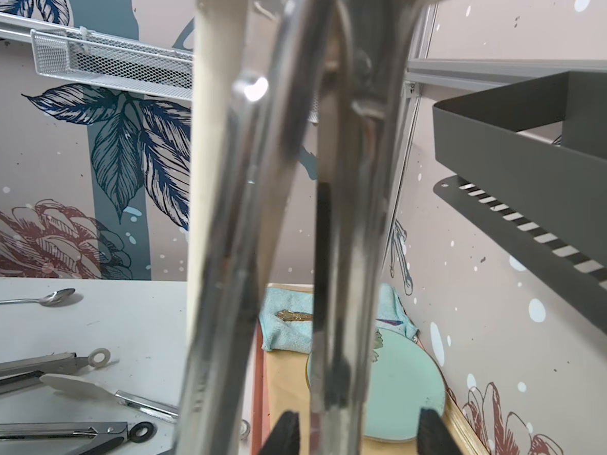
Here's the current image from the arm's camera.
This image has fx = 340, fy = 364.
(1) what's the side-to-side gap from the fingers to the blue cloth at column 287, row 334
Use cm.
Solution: left by 10.5 cm
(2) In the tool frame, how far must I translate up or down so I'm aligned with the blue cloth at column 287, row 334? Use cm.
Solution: down by 27.3 cm
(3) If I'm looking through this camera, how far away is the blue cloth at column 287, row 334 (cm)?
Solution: 51.7 cm
